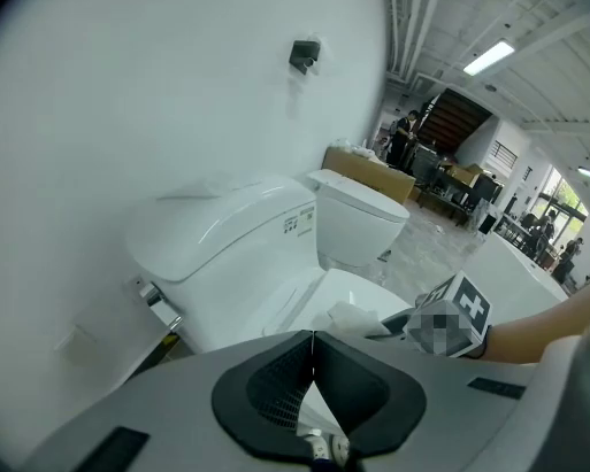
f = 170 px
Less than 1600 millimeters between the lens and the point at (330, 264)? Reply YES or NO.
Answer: YES
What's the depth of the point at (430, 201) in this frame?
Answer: 3201 millimeters
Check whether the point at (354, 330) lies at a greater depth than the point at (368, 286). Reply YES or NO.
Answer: NO
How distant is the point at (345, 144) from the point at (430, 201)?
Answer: 3106 millimeters
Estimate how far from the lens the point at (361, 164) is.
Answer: 1379 millimeters
